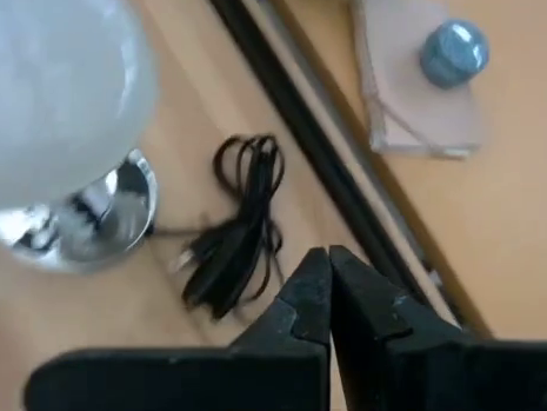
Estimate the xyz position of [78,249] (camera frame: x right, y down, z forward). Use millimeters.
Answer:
(-127, 28, 255)

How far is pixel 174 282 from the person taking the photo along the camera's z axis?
0.271 metres

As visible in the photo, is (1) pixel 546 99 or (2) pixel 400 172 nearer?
(2) pixel 400 172

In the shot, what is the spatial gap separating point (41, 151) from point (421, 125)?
331 millimetres

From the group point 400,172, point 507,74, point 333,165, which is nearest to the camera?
point 333,165

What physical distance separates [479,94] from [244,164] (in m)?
0.286

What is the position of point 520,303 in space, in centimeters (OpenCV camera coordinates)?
(23.8, 9.4, 35.3)

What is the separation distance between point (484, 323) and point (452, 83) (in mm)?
234

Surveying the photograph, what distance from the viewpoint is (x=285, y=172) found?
31.7 centimetres

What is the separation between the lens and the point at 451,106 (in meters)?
0.383

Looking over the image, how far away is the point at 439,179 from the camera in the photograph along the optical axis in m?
0.366

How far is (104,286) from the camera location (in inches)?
10.17

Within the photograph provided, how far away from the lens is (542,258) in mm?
376

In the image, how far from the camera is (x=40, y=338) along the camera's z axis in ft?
0.791

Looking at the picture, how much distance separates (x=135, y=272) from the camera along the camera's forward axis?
0.266m

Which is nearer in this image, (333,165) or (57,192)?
(57,192)

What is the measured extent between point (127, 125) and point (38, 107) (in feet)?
0.083
